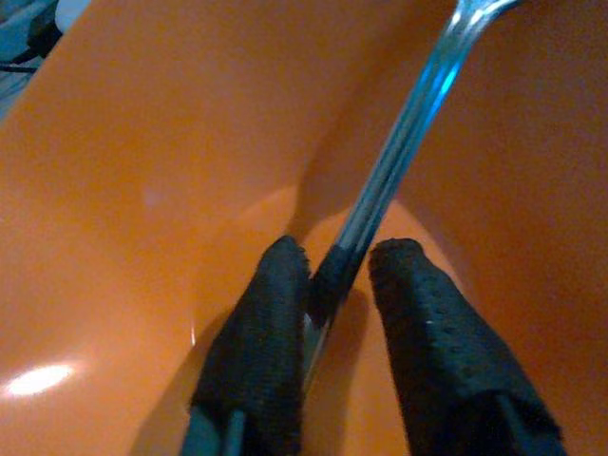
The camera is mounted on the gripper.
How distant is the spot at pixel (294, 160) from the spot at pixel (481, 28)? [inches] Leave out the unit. 3.0
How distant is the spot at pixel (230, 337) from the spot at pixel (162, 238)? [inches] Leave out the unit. 3.7
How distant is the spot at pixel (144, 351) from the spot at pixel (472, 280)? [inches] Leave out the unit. 4.5
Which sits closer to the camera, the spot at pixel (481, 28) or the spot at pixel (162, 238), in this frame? spot at pixel (481, 28)
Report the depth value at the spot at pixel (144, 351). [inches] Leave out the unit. 5.4
